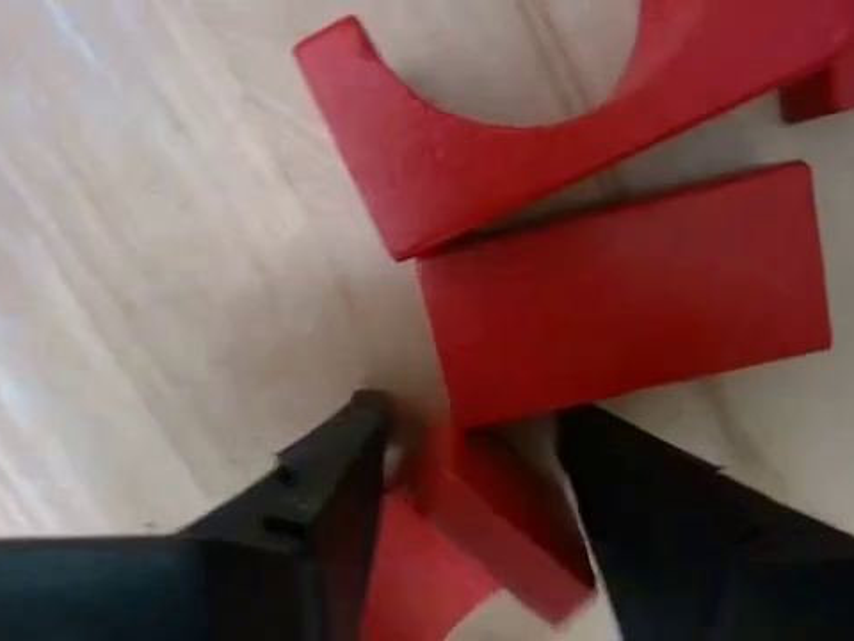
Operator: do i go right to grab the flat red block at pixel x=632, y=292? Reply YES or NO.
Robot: YES
